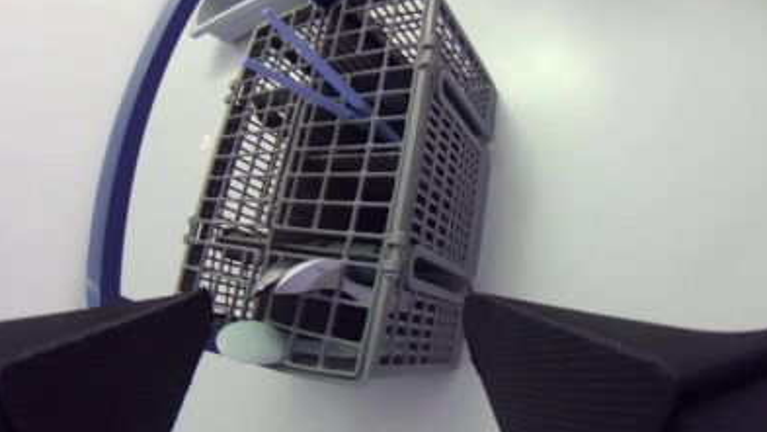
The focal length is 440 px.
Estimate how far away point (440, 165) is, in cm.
22.8
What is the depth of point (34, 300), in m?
0.54
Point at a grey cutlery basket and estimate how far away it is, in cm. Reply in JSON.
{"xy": [322, 190], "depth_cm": 21.6}
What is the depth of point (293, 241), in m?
0.23
